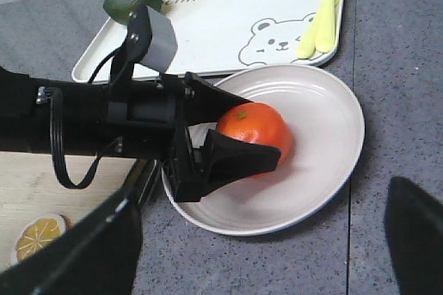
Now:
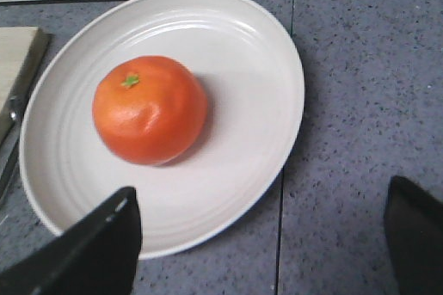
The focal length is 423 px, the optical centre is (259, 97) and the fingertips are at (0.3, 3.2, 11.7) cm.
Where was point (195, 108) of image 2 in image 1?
[283, 139]
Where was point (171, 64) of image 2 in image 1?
[268, 108]
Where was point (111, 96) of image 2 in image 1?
[228, 123]
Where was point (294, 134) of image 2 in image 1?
[356, 157]
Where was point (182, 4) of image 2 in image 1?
[273, 75]
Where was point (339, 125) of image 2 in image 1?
[392, 154]
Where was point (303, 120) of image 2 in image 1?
[364, 151]
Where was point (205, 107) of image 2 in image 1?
[290, 140]
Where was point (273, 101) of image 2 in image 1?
[340, 137]
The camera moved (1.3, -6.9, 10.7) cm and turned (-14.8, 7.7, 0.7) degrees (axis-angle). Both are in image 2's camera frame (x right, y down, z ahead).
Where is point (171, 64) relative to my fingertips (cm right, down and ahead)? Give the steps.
Same point in image 1: (268, 108)
Lens distortion: small
With the camera's turn undone = (268, 108) rotated by (14.8, -7.7, -0.7) degrees = (210, -3)
Parallax in y = -3 − 64 = -67 px
Pixels from centre = -3 − 97 = -100 px
Depth = (focal length × move down − pixels from centre × move ahead) ÷ parallax = (423 × (-6.9) − (-100) × 10.7) ÷ (-67) = (-2918.7 − (-1070)) ÷ (-67) = -1848.7 ÷ (-67) = 27.6 cm
Right of the camera = (x − centre x) × depth ÷ focal length = (171 − 259) × 27.6 ÷ 423 = -5.7 cm
Down from the camera = (y − centre y) × depth ÷ focal length = (64 − 97) × 27.6 ÷ 423 = -2.2 cm
Offset = (right, down, depth) − fingertips = (-5.7, -2.2, 27.6) − (0.3, 3.2, 11.7) = (-6.0, -5.4, 15.9) cm
Would closing now pinch that exact spot? no
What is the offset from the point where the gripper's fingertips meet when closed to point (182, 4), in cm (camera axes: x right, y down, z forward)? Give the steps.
Same point in image 1: (273, 75)
Lens distortion: small
With the camera's turn undone = (273, 75) rotated by (14.8, -7.7, -0.7) degrees = (214, -39)
Parallax in y = -39 − 4 = -43 px
Pixels from centre = -39 − 97 = -136 px
Depth = (focal length × move down − pixels from centre × move ahead) ÷ parallax = (423 × (-6.9) − (-136) × 10.7) ÷ (-43) = (-2918.7 − (-1455.2)) ÷ (-43) = -1463.5 ÷ (-43) = 34.0 cm
Right of the camera = (x − centre x) × depth ÷ focal length = (182 − 259) × 34.0 ÷ 423 = -6.2 cm
Down from the camera = (y − centre y) × depth ÷ focal length = (4 − 97) × 34.0 ÷ 423 = -7.5 cm
Offset = (right, down, depth) − fingertips = (-6.2, -7.5, 34.0) − (0.3, 3.2, 11.7) = (-6.5, -10.7, 22.3) cm
Would closing now pinch that exact spot? no
